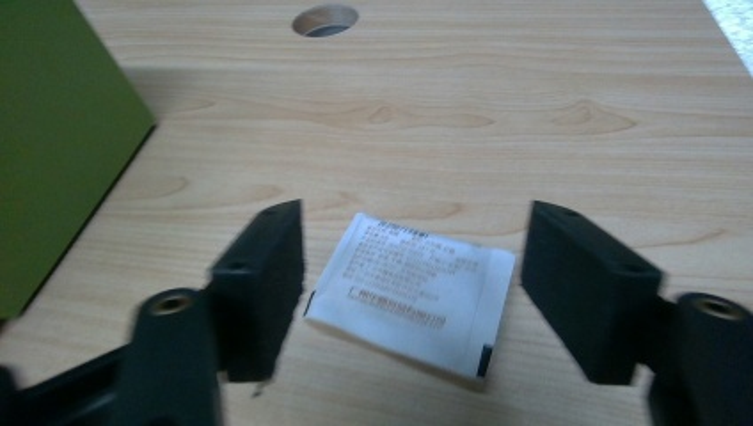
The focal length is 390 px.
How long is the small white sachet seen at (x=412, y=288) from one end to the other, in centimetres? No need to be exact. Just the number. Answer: 7
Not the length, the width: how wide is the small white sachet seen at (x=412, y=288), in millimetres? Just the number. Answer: 46
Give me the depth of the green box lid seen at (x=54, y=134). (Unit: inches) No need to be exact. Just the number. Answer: 6
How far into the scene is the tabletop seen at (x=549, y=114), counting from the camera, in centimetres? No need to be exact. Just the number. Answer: 19
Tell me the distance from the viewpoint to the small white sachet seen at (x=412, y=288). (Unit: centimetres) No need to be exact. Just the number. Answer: 14
